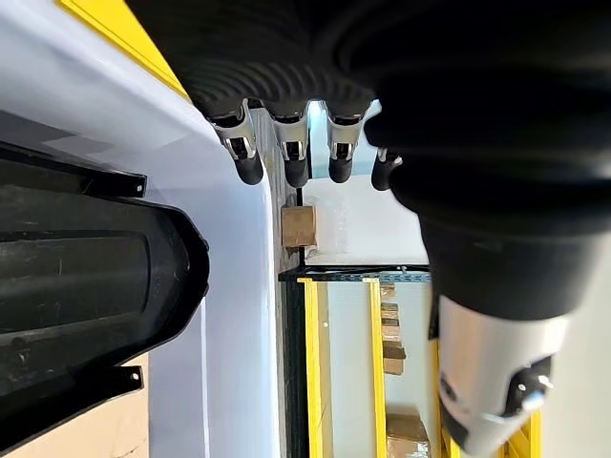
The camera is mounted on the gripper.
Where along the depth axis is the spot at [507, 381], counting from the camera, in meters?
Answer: 0.064 meters
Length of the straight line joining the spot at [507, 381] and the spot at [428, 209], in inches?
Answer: 1.6 inches
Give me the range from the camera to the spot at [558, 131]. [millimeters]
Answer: 44 millimeters
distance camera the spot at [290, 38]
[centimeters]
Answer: 6.1 centimeters
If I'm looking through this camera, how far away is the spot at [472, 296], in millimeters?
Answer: 61 millimeters
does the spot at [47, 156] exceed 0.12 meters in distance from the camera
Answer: yep
